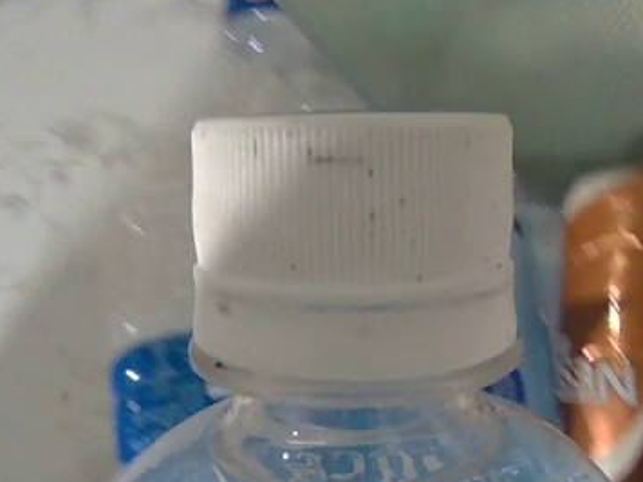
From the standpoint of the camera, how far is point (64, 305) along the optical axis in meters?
0.397

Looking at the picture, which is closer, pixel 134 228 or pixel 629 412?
pixel 629 412

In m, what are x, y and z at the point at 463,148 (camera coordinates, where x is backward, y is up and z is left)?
(-0.067, 0.009, -0.013)

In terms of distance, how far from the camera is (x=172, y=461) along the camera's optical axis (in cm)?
7.8

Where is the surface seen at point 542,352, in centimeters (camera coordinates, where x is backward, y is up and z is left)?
(-23.4, -3.8, -7.5)

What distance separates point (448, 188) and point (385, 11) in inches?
5.82

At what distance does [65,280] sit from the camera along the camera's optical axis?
0.404m

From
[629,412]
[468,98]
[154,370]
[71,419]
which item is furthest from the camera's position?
[71,419]

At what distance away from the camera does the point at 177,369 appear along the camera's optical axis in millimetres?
275

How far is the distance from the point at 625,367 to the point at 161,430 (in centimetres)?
16.6

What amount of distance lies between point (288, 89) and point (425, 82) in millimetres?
162

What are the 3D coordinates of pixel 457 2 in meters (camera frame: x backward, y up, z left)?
(-0.187, 0.061, -0.035)

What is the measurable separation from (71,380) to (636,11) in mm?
314

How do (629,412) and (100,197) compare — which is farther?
(100,197)

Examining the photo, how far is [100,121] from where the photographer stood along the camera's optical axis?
0.440 m

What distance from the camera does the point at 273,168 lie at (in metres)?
0.066

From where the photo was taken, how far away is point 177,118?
0.414 metres

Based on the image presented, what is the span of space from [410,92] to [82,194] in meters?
0.244

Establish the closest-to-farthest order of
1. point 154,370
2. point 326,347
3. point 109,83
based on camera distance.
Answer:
point 326,347 < point 154,370 < point 109,83

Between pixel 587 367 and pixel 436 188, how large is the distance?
17.5cm

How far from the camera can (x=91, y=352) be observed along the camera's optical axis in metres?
0.376

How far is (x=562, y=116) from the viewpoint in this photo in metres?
0.236

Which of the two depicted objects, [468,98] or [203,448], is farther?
[468,98]
